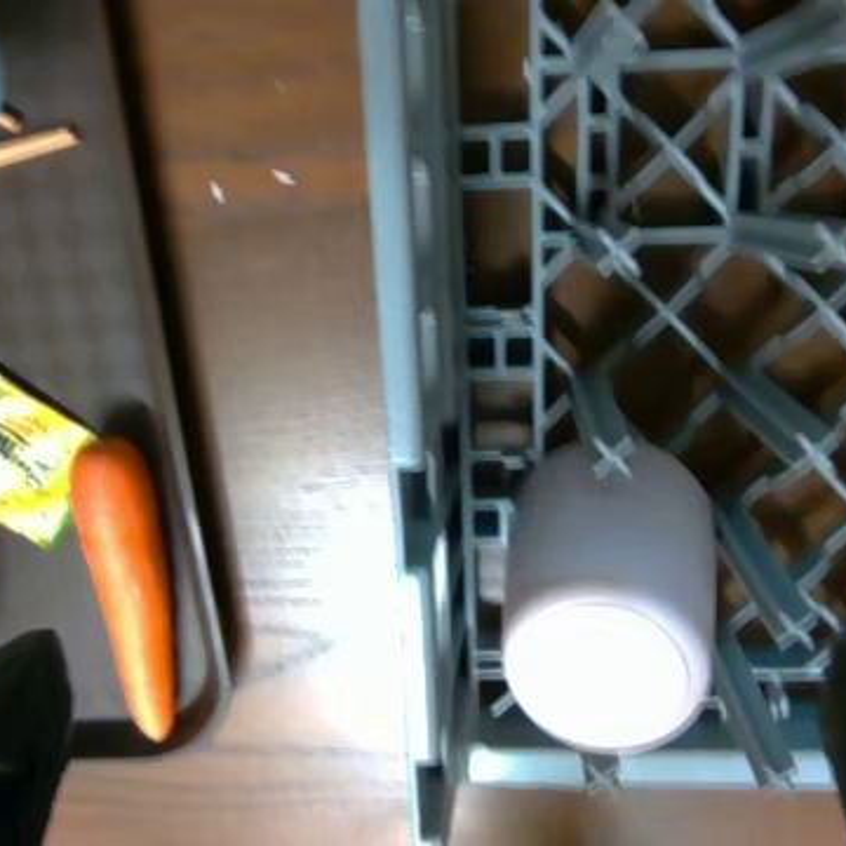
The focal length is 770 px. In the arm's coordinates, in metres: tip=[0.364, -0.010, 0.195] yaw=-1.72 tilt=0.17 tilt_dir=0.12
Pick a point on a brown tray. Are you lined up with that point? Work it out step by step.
Brown tray: at (1, 259)
Where the gripper would land: (483, 379)
Offset right in the picture ≈ -0.186 m
Offset up in the picture ≈ 0.042 m
Picture right, in the arm's axes = (cos(yaw), sin(yaw)) = (cos(-1.72), sin(-1.72)) = (-0.149, -0.989)
Picture up, in the arm's axes = (-sin(yaw), cos(yaw)) = (0.989, -0.149)
Move = offset right × picture right + offset up × picture up = -0.186 × (-0.149, -0.989) + 0.042 × (0.989, -0.149) = (0.069, 0.178) m
New position = tip + move = (0.364, -0.010) + (0.069, 0.178) = (0.433, 0.168) m
Length of the move = √(0.069² + 0.178²) = 0.191 m
Lined up (within 0.02 m)? 0.191 ≥ 0.02, so no
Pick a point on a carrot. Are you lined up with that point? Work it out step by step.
Carrot: at (116, 508)
Where the gripper would land: (483, 379)
Offset right in the picture ≈ -0.139 m
Offset up in the picture ≈ -0.050 m
Picture right, in the arm's axes = (cos(yaw), sin(yaw)) = (cos(-1.72), sin(-1.72)) = (-0.149, -0.989)
Picture up, in the arm's axes = (-sin(yaw), cos(yaw)) = (0.989, -0.149)
Move = offset right × picture right + offset up × picture up = -0.139 × (-0.149, -0.989) + (-0.050) × (0.989, -0.149) = (-0.029, 0.145) m
New position = tip + move = (0.364, -0.010) + (-0.029, 0.145) = (0.335, 0.135) m
Length of the move = √((-0.029)² + 0.145²) = 0.148 m
Lined up (within 0.02 m)? 0.148 ≥ 0.02, so no
